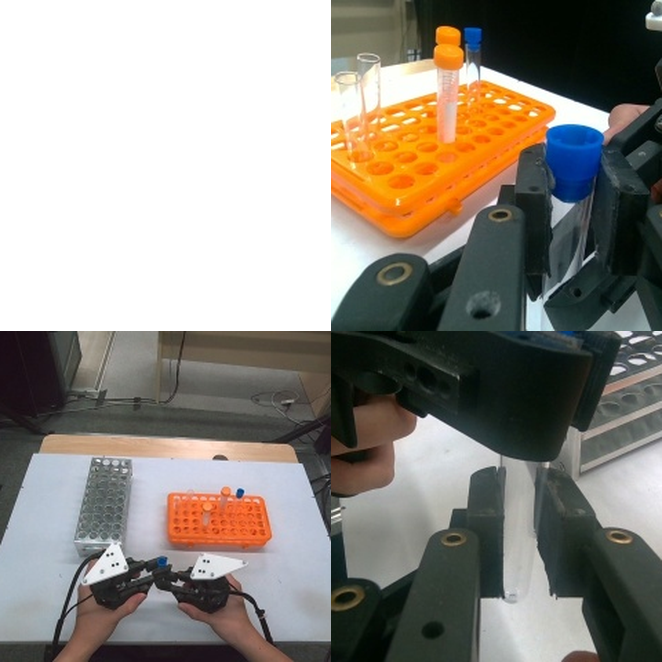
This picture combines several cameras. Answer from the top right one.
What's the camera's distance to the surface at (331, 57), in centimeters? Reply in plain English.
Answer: The camera is separated from the surface at (331, 57) by 161.1 cm.
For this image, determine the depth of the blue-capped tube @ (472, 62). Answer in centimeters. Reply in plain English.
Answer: From where the picture was taken, the blue-capped tube @ (472, 62) is about 31.2 cm away.
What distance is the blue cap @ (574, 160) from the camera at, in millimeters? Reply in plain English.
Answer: The blue cap @ (574, 160) has a depth from the camera of 91 mm.
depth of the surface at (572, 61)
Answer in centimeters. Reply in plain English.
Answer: The surface at (572, 61) sits 112.4 cm from the camera.
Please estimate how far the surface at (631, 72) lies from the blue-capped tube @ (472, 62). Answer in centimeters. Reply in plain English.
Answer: The segment joining the surface at (631, 72) and the blue-capped tube @ (472, 62) has a length of 86.6 cm.
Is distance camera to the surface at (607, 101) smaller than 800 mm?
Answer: No.
